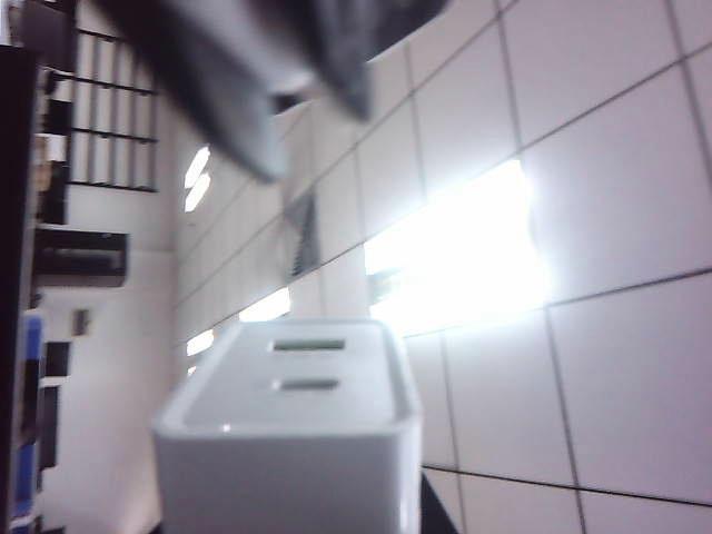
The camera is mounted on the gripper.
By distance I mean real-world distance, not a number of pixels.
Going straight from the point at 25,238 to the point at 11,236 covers 0.8 cm.
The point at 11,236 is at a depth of 34.4 cm.
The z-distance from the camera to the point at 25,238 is 35.0 cm.
